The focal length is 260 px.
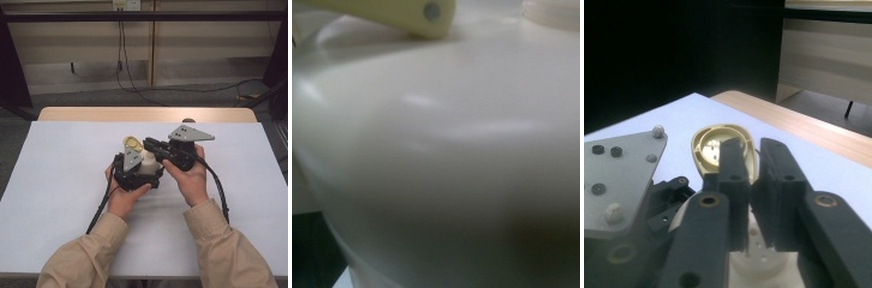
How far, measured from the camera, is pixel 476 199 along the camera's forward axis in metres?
0.045

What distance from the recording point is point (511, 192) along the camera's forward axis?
0.044 m

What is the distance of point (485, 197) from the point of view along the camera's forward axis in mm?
44

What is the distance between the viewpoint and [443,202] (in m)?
0.046

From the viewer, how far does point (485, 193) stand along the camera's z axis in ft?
0.145

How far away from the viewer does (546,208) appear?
4.3 cm

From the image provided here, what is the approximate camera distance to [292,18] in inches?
45.21

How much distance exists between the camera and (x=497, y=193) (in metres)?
0.044

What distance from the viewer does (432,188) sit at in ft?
0.150
